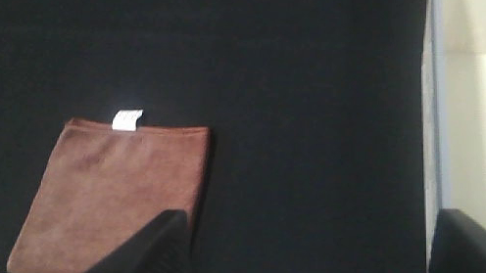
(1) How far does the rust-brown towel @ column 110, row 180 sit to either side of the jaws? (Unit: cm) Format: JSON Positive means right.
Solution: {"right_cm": -20.1}
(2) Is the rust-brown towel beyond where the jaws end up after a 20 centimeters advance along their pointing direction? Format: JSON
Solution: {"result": true}
